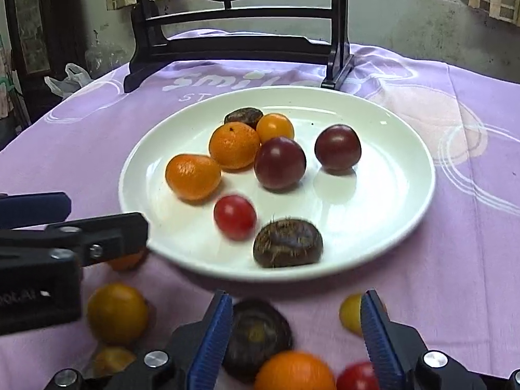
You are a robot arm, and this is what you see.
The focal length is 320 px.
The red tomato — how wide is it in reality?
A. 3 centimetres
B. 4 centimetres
A

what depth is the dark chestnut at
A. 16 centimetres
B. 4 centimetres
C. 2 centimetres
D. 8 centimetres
A

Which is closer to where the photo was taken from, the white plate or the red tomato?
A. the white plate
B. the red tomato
B

